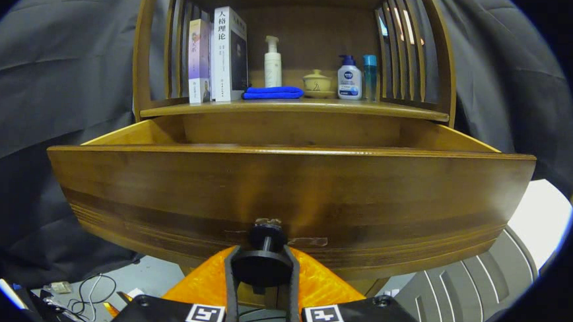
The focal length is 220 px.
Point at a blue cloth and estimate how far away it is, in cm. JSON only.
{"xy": [278, 92], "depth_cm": 46.3}
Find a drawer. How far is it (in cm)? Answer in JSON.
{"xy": [392, 194], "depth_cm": 12.4}
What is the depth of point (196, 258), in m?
0.168
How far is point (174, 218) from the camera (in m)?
0.154
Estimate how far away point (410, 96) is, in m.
0.374
